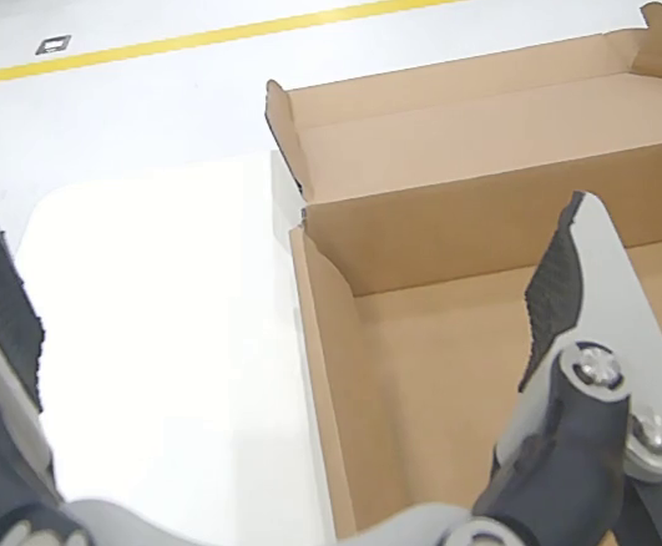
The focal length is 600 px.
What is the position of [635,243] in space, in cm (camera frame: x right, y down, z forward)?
(18.3, -1.9, 38.0)

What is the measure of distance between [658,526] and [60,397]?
34.6cm

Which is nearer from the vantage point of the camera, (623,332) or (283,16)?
(623,332)

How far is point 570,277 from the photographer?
10.9 centimetres

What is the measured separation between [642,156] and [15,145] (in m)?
1.79

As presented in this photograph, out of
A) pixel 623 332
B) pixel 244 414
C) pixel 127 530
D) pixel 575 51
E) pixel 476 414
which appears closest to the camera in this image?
pixel 127 530

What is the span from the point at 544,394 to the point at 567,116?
392mm

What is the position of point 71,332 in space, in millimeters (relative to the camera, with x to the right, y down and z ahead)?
(-171, 40, 389)

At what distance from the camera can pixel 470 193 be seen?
0.35 metres

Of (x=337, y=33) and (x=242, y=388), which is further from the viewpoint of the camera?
(x=337, y=33)

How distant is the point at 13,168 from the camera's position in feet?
5.35

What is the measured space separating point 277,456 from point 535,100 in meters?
0.34

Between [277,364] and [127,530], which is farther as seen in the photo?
[277,364]

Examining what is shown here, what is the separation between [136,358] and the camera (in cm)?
37.5

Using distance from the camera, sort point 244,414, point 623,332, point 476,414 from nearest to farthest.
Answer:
point 623,332, point 476,414, point 244,414

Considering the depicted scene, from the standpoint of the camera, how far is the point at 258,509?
1.042 ft

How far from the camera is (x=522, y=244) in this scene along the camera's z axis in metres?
0.37

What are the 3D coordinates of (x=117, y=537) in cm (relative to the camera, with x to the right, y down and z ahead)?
(-2.2, 2.7, 6.4)

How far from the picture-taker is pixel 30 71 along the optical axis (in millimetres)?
1962

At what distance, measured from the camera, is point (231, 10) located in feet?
6.86

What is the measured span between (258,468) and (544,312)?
9.70 inches

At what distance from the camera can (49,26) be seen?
217.7 cm

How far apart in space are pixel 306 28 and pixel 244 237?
1.71 m
